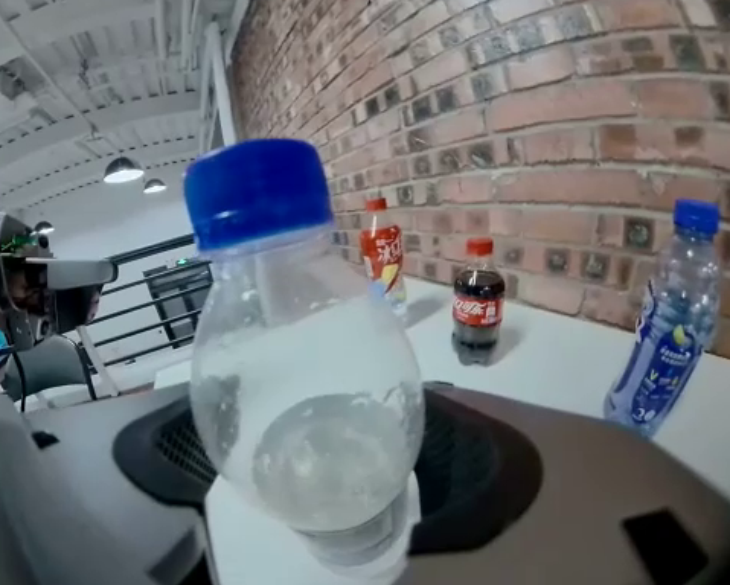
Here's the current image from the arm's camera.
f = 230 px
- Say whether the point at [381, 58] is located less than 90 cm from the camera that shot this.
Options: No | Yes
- Yes
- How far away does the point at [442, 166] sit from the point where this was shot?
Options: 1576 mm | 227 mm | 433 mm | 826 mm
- 433 mm
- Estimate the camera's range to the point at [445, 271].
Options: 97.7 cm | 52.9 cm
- 52.9 cm
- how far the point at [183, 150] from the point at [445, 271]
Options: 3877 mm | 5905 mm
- 5905 mm
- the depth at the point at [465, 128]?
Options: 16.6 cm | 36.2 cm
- 36.2 cm
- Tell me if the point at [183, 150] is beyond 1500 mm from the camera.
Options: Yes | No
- Yes
